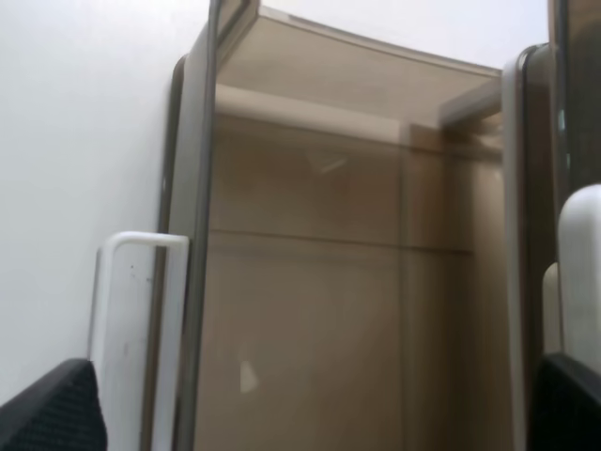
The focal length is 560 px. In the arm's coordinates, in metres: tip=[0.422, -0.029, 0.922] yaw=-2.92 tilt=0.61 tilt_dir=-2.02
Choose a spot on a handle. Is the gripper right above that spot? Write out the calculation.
Handle: pixel (128, 309)
Spot straight below the gripper: (189, 326)
Gap right in the image ≈ -0.015 m
Gap up in the image ≈ 0.003 m
Image right, in the arm's axes = (cos(yaw), sin(yaw)) = (cos(-2.92), sin(-2.92)) = (-0.976, -0.220)
Image up, in the arm's axes = (-sin(yaw), cos(yaw)) = (0.220, -0.976)
Move = gap right × image right + gap up × image up = -0.015 × (-0.976, -0.220) + 0.003 × (0.220, -0.976) = (0.015, 0.000) m
Target = tip + move = (0.422, -0.029) + (0.015, 0.000) = (0.437, -0.029) m
Distance to move = √(0.015² + 0.000²) = 0.015 m
Lined up (within 0.02 m)? 0.015 < 0.02, so yes
